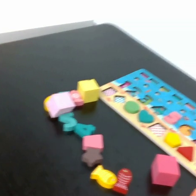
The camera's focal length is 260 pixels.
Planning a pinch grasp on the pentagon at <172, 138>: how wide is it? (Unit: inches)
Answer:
1.3 inches
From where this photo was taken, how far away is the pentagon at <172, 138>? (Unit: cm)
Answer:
49.3 centimetres
